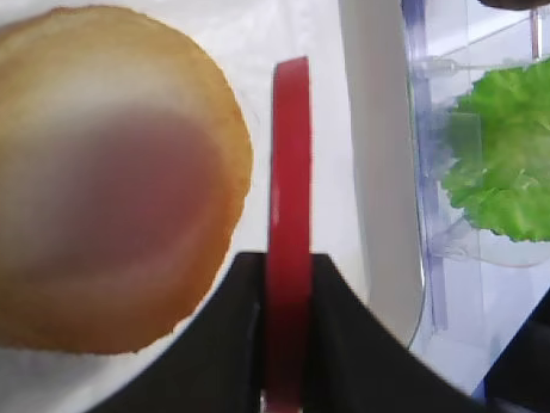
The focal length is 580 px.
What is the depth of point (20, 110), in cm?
13.4
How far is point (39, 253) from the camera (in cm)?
13.8
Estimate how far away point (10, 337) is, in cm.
13.9
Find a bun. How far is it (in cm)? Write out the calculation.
Pixel: (74, 154)
Edges: (75, 8), (75, 351)
Size in pixels = 351 - 8 = 343 px
Physical size ≈ 8.6 cm
Distance = focal length · physical size / size in pixels = 580 · 8.6 / 343 = 14.5 cm
